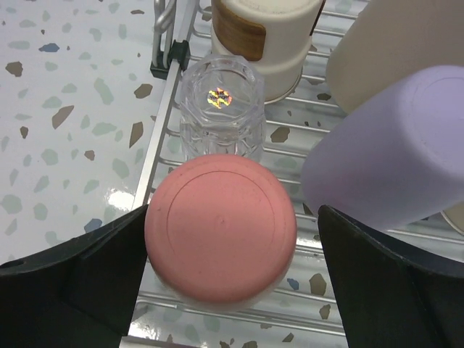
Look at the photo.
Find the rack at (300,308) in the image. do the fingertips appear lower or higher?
Higher
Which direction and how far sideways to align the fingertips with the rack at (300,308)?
Right by 5.3 centimeters
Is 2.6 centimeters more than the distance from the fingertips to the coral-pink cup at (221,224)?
No
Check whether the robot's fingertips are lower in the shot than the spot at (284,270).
No
